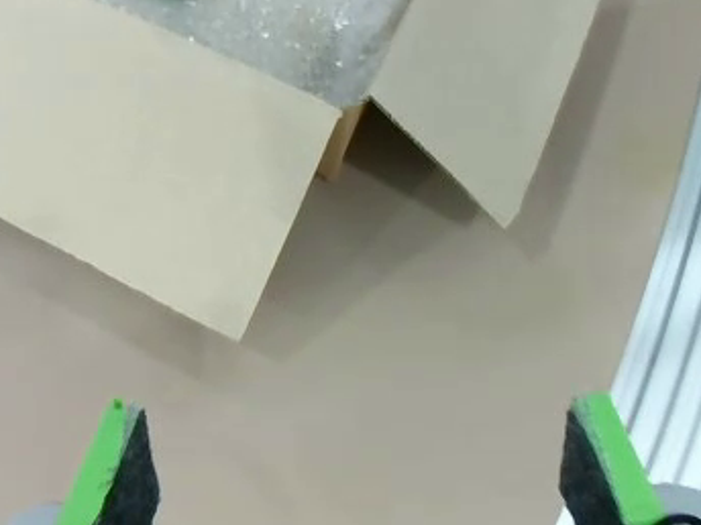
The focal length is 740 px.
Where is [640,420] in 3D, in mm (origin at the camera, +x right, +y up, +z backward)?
(237, -131, -564)

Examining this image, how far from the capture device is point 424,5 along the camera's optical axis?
338mm

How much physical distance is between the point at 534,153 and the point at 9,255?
304 millimetres

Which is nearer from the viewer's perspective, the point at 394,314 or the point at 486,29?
the point at 486,29

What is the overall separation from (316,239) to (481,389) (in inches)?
4.98

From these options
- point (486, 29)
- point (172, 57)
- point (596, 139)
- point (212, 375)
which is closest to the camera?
point (172, 57)

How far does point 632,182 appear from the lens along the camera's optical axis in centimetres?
44.8

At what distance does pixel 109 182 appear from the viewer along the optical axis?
354 millimetres

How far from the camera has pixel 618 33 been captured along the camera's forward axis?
471 mm

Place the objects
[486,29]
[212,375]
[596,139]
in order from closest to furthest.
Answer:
[486,29] < [212,375] < [596,139]

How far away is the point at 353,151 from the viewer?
0.430 m

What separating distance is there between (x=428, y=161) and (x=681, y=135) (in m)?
0.181

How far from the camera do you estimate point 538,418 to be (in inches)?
16.12

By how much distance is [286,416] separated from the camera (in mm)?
394

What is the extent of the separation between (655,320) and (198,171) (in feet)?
1.368

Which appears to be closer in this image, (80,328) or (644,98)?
(80,328)

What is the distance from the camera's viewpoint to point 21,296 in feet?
1.277

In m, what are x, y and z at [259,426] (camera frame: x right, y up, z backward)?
(-0.048, -0.089, -0.391)

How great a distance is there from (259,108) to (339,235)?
10.9 cm

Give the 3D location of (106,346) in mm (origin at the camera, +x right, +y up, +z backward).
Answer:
(-133, -48, -390)

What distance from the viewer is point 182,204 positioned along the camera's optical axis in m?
0.352

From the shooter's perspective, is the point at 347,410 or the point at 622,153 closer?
the point at 347,410

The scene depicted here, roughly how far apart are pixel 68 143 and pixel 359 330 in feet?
0.609
